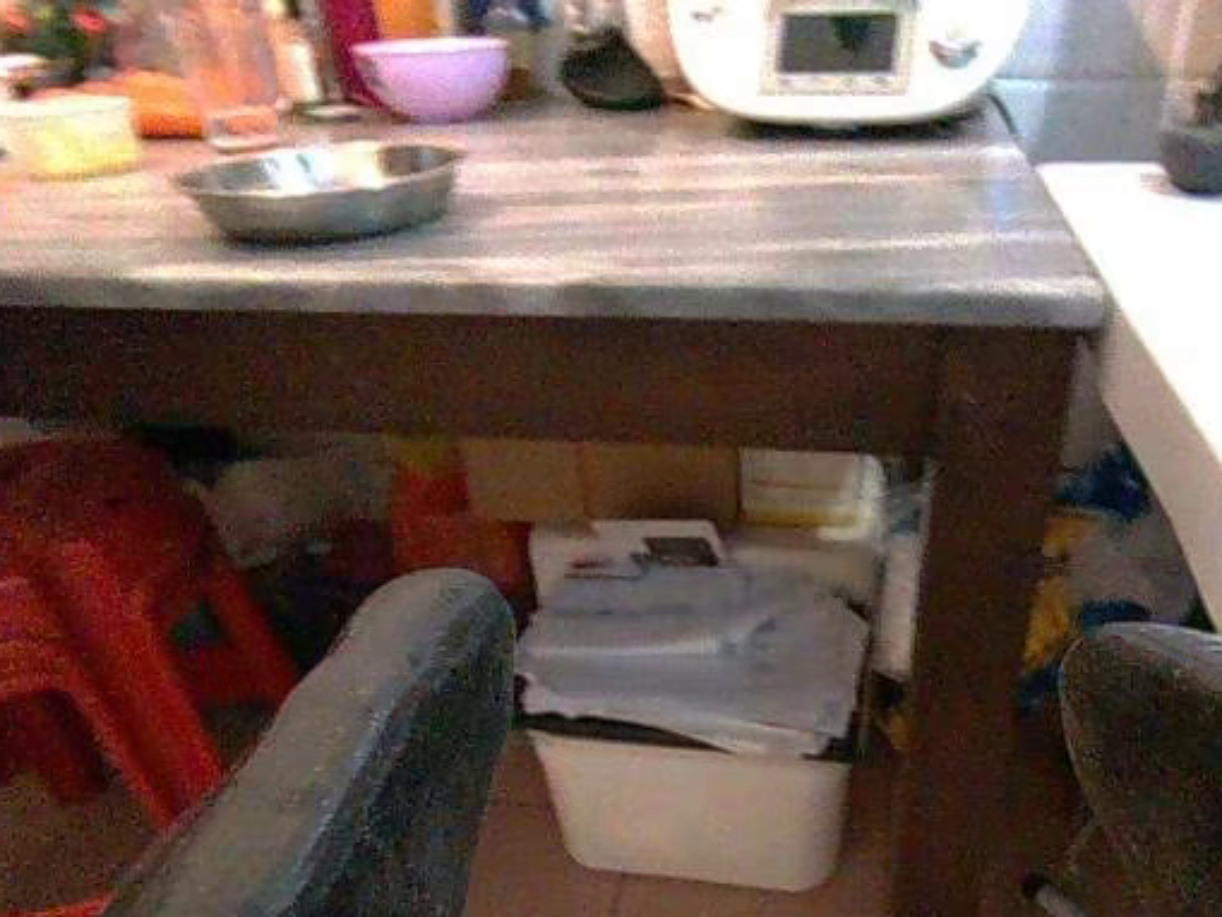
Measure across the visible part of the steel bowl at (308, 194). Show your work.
True size ≈ 12.7 cm
Edge pixels: (200, 206), (453, 179)
Size in pixels = √((453 - 200)² + (206 - 179)²) = 254 px
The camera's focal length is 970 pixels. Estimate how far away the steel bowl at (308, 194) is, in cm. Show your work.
Depth = focal length × true size / size in pixels = 970 × 12.7 / 254 = 48.5 cm
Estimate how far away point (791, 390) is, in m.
0.46
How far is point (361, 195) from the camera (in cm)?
48.7
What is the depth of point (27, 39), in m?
0.90
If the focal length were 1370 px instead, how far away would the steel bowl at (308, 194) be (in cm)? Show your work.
Depth = focal length × true size / size in pixels = 1370 × 12.7 / 254 = 68.5 cm
